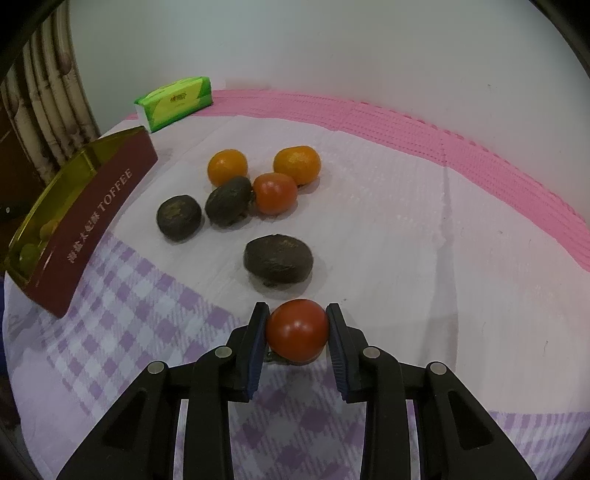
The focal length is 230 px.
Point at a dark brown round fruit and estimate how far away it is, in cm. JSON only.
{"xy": [179, 214], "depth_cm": 15.0}
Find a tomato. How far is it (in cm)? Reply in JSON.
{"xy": [298, 329], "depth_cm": 9.6}
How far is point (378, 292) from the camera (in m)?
0.135
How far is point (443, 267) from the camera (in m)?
0.143
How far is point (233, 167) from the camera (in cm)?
17.3
